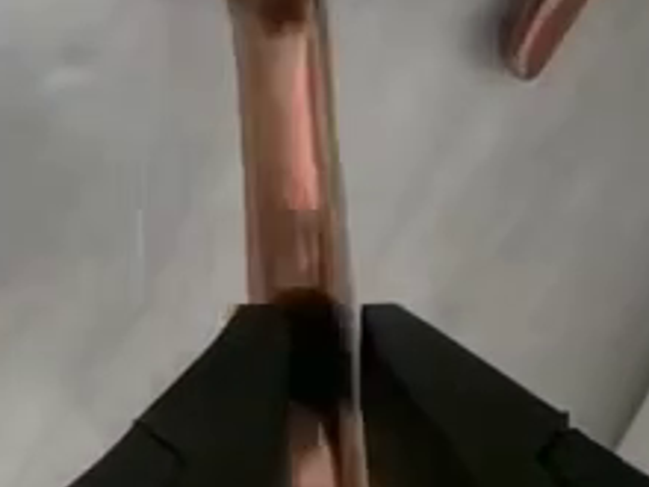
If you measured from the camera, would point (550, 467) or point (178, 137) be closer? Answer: point (550, 467)
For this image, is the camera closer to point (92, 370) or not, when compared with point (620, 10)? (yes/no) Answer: yes
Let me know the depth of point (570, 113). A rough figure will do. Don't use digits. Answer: seventeen centimetres
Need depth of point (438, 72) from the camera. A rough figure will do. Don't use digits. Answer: sixteen centimetres
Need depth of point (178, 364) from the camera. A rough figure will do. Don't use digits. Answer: fifteen centimetres
